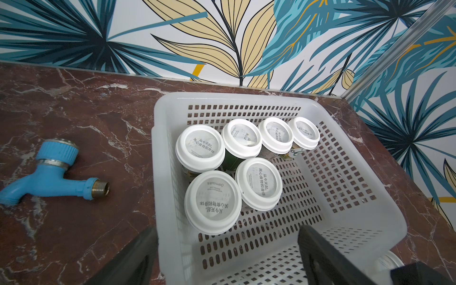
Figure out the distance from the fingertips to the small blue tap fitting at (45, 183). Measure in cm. 25.3 cm
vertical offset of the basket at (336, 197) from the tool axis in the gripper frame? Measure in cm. down by 15.2 cm
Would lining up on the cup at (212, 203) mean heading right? nope
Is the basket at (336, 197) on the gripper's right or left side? right
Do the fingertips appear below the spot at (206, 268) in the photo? nope
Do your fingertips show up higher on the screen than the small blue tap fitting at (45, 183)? nope
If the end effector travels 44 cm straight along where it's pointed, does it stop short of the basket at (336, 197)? nope
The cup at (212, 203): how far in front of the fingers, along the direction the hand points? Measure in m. 0.082 m
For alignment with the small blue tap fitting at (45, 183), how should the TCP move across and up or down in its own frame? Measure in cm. left by 23.0 cm and down by 4.7 cm
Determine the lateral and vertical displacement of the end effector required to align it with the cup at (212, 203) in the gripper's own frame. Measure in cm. left by 1.8 cm and down by 6.5 cm
